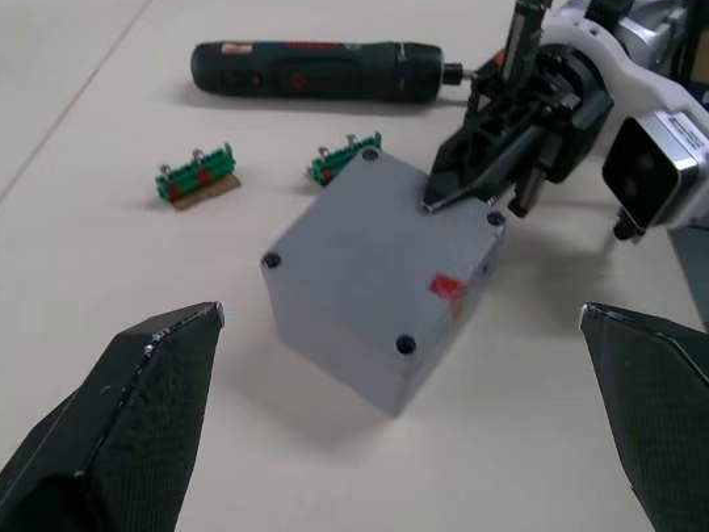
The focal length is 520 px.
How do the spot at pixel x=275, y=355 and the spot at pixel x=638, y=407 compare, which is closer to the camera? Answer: spot at pixel x=638, y=407
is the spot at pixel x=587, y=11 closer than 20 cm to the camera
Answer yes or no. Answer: No
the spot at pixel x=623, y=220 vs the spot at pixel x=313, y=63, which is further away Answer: spot at pixel x=313, y=63
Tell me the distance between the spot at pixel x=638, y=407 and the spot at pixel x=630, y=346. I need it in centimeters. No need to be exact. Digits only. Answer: 1
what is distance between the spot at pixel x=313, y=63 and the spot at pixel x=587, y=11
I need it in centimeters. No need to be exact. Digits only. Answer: 17
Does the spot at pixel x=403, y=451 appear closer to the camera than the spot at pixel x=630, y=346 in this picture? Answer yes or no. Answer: No
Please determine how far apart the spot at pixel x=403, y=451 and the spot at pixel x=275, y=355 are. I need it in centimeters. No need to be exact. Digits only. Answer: 7
